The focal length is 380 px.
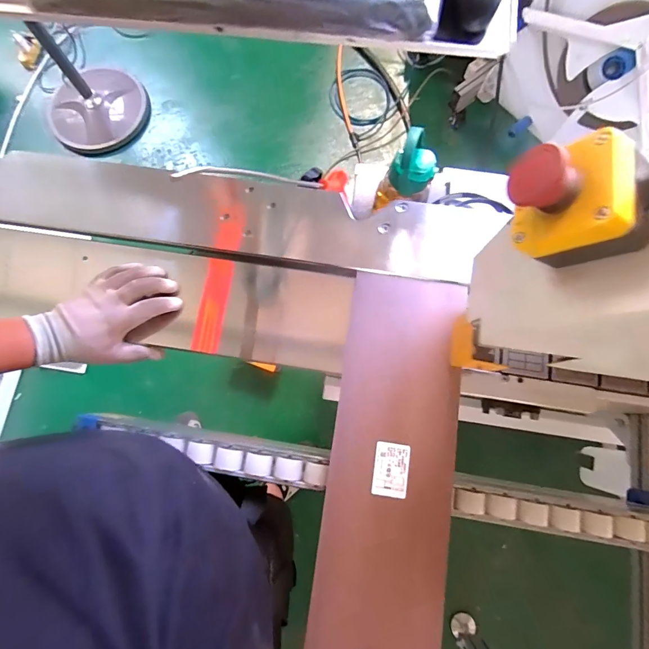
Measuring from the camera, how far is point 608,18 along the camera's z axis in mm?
1130

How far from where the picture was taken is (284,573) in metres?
0.532

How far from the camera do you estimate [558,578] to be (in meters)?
1.316

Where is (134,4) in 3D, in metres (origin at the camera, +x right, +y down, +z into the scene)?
(-0.218, -0.366, 0.433)

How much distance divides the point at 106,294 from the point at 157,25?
0.331 m

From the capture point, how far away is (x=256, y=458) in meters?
0.492

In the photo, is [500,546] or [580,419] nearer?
[580,419]

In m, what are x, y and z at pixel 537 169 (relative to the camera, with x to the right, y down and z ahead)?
(0.132, -0.096, 0.234)

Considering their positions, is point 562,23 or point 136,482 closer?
point 136,482

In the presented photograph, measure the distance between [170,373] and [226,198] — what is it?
1036 mm

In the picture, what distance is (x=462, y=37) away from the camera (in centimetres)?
42.3

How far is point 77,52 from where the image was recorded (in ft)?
5.984

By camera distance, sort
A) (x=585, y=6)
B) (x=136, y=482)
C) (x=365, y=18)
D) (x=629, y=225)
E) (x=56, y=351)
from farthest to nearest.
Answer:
(x=585, y=6) → (x=56, y=351) → (x=365, y=18) → (x=136, y=482) → (x=629, y=225)

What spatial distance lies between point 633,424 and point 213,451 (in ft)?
2.309

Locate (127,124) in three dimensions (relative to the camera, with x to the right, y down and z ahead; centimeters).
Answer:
(-103.2, -105.2, 198.5)

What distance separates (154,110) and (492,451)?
6.954 feet

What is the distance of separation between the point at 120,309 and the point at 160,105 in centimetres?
181.9

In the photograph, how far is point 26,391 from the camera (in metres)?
1.419

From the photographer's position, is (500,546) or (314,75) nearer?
(500,546)

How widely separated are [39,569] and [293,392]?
1269 mm

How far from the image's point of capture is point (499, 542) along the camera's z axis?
151.2 centimetres

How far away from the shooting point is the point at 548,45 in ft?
4.405

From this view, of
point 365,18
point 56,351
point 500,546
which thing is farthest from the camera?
point 500,546
